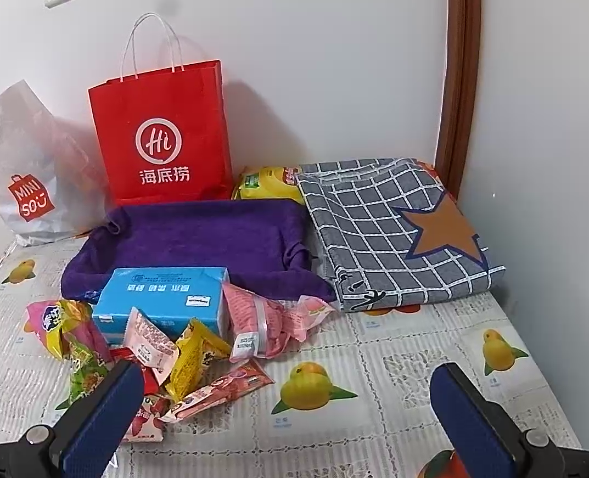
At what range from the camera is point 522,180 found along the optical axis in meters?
0.485

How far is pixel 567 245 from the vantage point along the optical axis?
1.278 ft

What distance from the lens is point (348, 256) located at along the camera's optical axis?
0.442m

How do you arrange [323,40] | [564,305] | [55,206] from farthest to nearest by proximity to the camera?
[323,40] > [55,206] > [564,305]

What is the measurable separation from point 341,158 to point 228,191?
26.0cm

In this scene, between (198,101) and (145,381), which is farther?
(198,101)

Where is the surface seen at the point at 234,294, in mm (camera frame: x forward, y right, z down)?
(359, -65, 60)

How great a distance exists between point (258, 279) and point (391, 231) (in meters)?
0.233

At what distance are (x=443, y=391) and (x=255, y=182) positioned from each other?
1.823 ft

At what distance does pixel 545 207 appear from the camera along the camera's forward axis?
435 mm

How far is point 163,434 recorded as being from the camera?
266 mm

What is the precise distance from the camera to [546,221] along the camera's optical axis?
0.435 meters

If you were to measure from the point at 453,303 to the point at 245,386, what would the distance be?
29.6cm

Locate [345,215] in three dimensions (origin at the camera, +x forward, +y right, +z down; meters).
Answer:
(0.542, 0.081, -0.038)

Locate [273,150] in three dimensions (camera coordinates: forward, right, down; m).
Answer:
(0.681, -0.042, -0.182)

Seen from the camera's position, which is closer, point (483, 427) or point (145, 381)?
point (483, 427)

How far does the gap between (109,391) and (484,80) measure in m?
0.728

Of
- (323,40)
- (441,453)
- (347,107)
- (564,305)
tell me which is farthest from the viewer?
(347,107)

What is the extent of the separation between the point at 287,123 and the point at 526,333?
60.2 cm

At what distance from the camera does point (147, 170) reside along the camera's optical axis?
55.0 centimetres

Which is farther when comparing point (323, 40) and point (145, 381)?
point (323, 40)

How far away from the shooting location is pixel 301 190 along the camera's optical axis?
558 mm

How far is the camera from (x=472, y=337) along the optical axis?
1.204 feet
